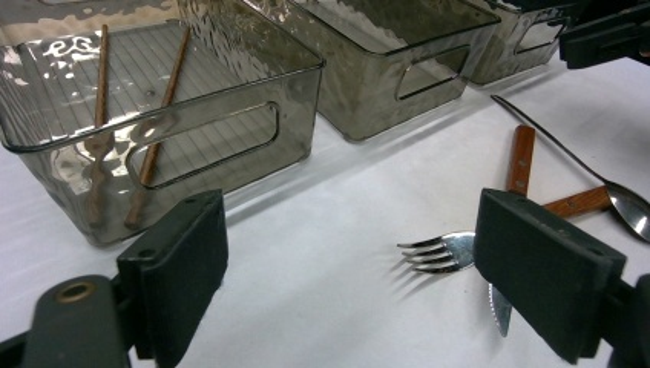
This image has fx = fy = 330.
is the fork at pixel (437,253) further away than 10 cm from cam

Yes.

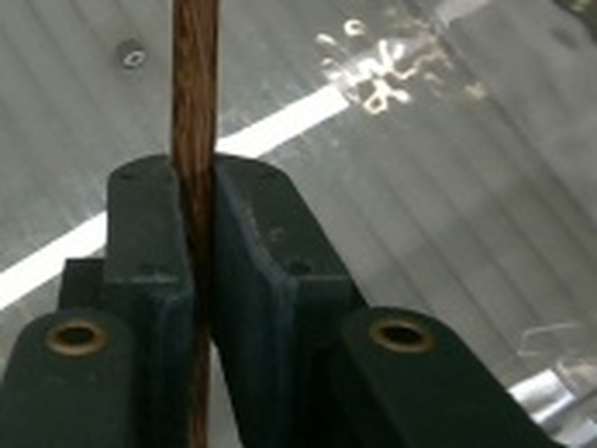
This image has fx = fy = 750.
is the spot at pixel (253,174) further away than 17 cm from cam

No.

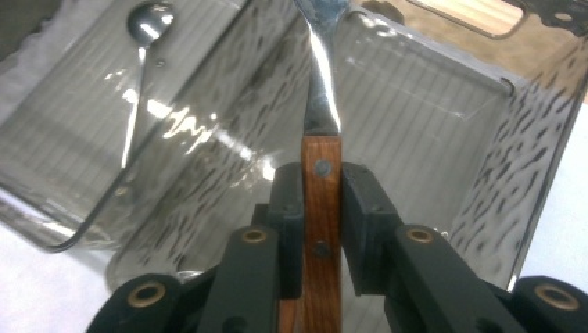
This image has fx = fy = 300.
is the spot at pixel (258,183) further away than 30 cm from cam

No.

